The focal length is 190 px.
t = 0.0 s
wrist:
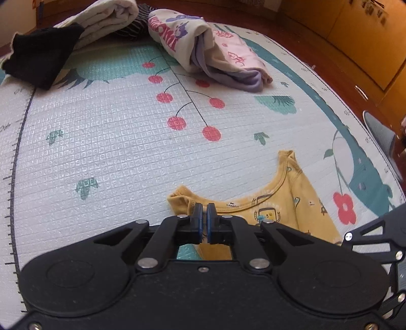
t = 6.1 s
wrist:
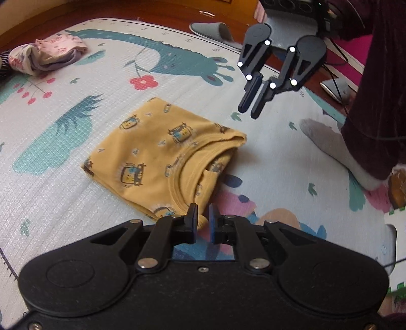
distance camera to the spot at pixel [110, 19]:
62.3 cm
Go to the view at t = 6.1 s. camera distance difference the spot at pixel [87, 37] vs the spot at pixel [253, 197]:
22.0 cm
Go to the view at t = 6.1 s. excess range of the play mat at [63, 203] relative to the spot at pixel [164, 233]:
11.1 cm
